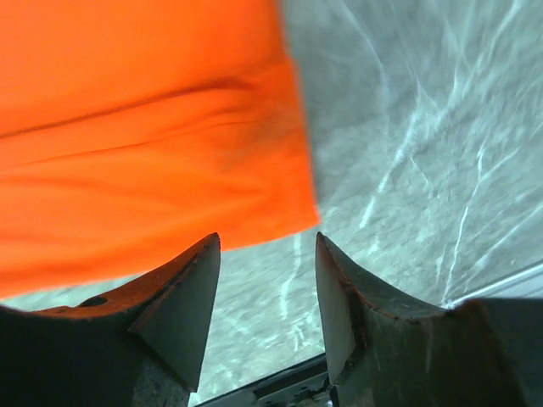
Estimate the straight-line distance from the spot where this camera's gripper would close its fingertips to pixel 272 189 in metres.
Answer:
0.050

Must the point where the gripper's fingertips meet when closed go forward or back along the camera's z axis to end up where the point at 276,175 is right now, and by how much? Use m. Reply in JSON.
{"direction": "forward", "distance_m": 0.038}

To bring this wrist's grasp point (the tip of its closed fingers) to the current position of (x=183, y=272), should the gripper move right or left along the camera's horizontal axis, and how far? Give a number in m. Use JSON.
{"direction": "left", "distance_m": 0.023}

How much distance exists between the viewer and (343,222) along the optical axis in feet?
0.718

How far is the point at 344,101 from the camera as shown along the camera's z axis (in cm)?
16.8

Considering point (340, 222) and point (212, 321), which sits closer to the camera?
point (340, 222)

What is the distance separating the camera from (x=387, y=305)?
7.4 cm

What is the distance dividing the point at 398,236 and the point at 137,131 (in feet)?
0.598

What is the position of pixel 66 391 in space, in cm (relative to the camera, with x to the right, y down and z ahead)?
(-3.2, 2.8, 4.9)

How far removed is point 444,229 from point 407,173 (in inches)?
2.69

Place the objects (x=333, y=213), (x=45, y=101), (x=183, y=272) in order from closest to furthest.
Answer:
(x=183, y=272), (x=45, y=101), (x=333, y=213)

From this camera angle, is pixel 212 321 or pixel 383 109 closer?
pixel 383 109

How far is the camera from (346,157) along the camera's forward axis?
0.189 metres

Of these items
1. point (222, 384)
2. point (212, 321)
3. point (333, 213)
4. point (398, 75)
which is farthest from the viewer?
point (222, 384)

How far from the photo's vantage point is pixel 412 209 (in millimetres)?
224

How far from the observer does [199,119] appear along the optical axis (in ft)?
0.522

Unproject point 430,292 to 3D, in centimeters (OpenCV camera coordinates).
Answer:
(13.4, 7.9, 29.0)

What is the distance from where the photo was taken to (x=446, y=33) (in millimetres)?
157

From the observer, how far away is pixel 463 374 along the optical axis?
3.6 cm

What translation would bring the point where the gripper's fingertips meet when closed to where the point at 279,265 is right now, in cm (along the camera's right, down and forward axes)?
(0.6, 2.6, 8.3)

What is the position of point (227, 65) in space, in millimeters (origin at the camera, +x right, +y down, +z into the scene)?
(-22, -60, 147)

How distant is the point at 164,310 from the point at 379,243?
188mm

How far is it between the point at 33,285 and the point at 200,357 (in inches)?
5.75

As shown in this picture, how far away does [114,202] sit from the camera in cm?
17.6

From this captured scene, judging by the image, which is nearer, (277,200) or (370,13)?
(370,13)

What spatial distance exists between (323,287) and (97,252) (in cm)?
14.2

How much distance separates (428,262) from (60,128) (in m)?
0.259
